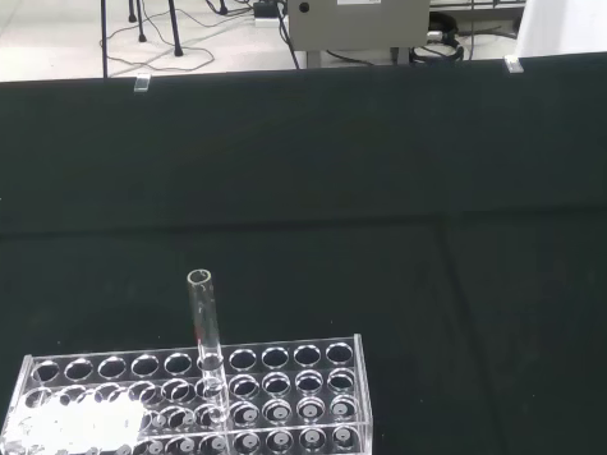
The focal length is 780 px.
For point 295,100 and point 605,205, whose distance to the camera is larger? Use a full sentence. Ranking point 295,100 and point 605,205 by depth, the farther comes out as point 295,100.
Depth reading at point 219,132? Roughly is fine. Use a full sentence. The z-distance from the camera to point 219,132 is 96 cm.
In this image, which is closer: point 537,364 or point 461,128? Use a full sentence. Between point 537,364 and point 461,128, the one more in the foreground is point 537,364.
how far away is point 341,361 from the camera in this shot
Roughly is fine. Use a full sentence. The estimated depth of point 341,361 from the camera is 60 cm.
What's the distance to point 19,363 from the camera position? Roughly is fine. Use a full sentence. In camera coordinates, point 19,363 has a depth of 67 cm.
